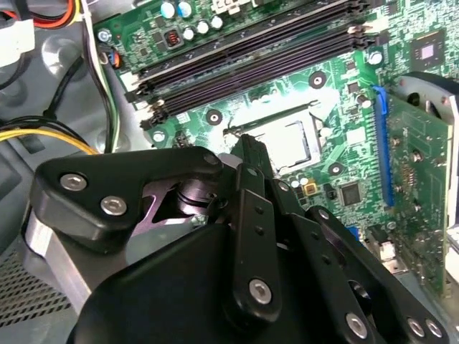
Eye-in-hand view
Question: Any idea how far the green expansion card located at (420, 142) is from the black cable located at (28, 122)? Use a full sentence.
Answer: The distance separating the green expansion card located at (420, 142) and the black cable located at (28, 122) is roughly 215 mm.

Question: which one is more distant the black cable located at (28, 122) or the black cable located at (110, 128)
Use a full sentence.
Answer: Checking the black cable located at (28, 122) against the black cable located at (110, 128), the farther from the camera turns out to be the black cable located at (110, 128).

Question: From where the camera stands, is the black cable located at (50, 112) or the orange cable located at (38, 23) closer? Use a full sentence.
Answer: Of the black cable located at (50, 112) and the orange cable located at (38, 23), the lower depth value goes to the orange cable.

